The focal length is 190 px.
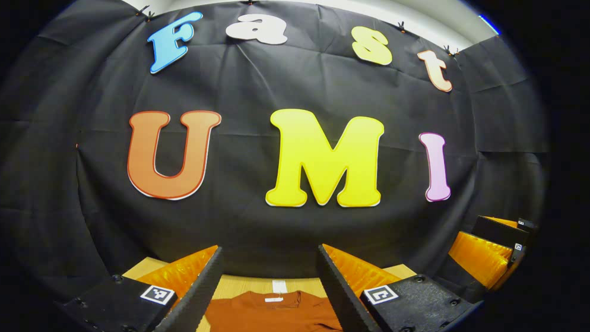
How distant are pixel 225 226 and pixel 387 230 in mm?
511

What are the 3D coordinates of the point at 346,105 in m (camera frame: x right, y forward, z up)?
(0.161, 0.545, 0.211)

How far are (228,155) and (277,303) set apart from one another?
1.724ft

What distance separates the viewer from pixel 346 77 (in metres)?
0.556

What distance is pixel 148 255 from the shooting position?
45.2 centimetres

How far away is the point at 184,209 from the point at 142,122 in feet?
1.138

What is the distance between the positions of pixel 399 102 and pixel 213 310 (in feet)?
3.285

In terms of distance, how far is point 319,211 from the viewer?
0.511 meters

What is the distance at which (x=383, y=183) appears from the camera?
21.61 inches

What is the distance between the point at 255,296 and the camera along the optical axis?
1.485 feet

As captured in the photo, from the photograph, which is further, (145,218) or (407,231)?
(407,231)

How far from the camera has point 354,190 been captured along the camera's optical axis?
52.3 cm

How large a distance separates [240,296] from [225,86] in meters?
0.743

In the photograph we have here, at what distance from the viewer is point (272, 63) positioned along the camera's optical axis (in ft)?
1.694

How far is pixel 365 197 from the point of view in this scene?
53.0cm

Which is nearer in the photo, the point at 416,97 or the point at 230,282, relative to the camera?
the point at 230,282

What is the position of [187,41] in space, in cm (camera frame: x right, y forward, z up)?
(-37.1, 46.6, 52.8)

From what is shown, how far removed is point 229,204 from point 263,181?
0.117m

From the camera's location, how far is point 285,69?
52.2cm

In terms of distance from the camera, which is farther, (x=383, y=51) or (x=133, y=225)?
(x=383, y=51)

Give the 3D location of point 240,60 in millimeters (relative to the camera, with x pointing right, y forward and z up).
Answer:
(-164, 501, 386)
